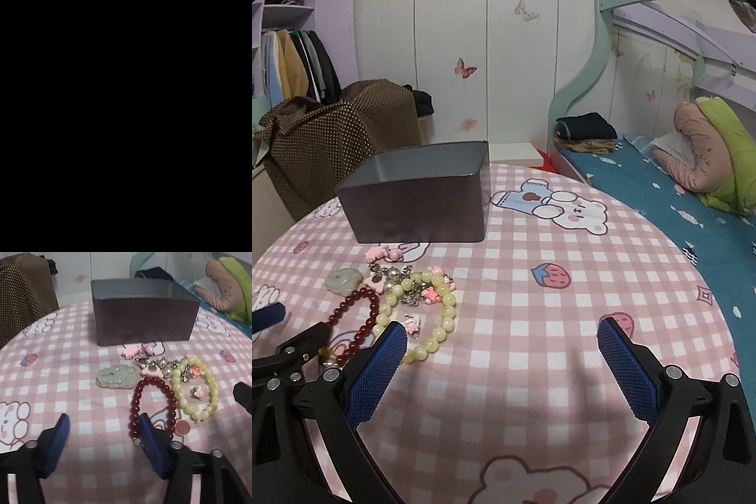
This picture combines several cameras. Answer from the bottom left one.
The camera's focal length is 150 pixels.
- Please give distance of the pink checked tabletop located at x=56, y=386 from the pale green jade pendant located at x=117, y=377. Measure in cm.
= 6.6
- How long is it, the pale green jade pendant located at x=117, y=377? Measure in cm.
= 4.4
